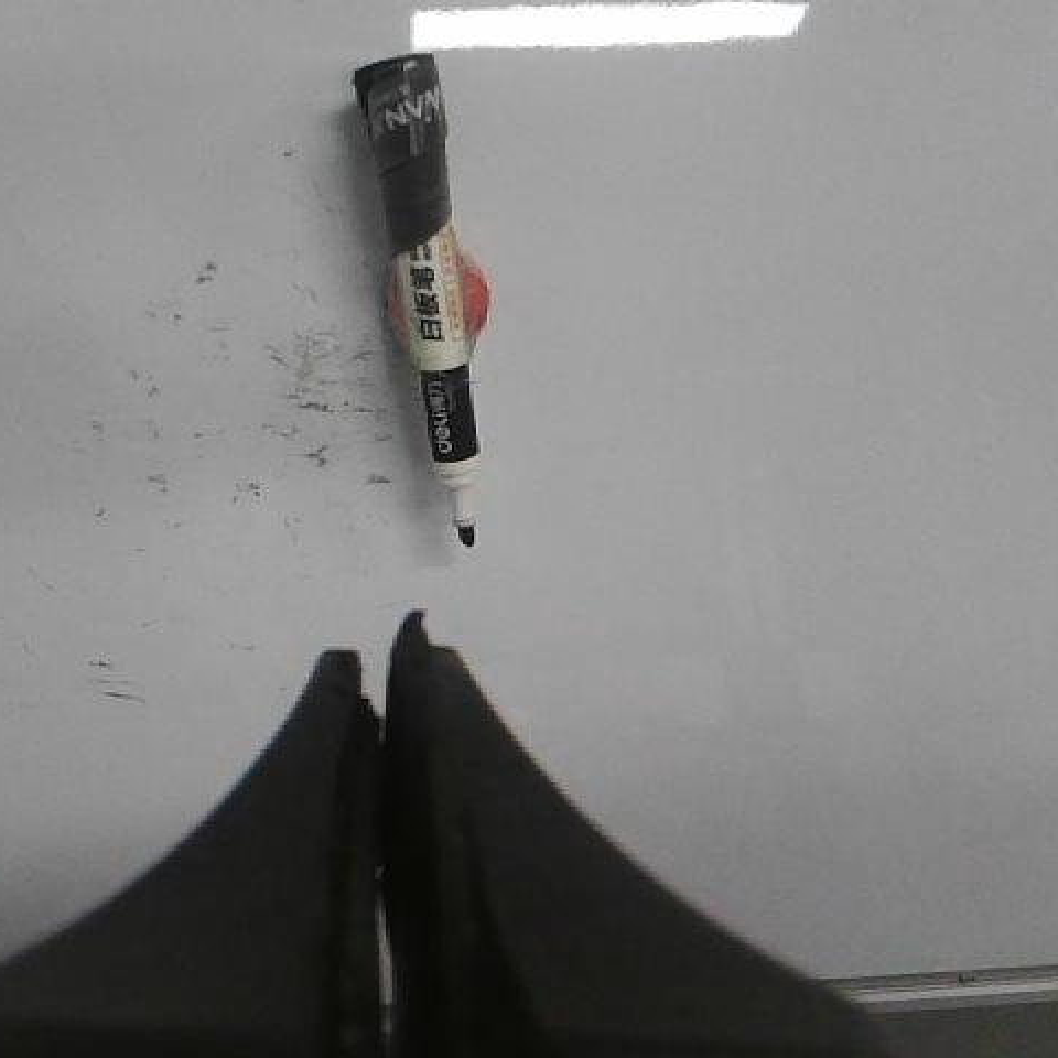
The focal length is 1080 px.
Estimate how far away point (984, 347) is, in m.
0.331
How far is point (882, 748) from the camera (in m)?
0.383
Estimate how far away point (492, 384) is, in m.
0.328
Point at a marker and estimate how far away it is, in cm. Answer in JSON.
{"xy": [400, 89], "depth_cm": 26.7}
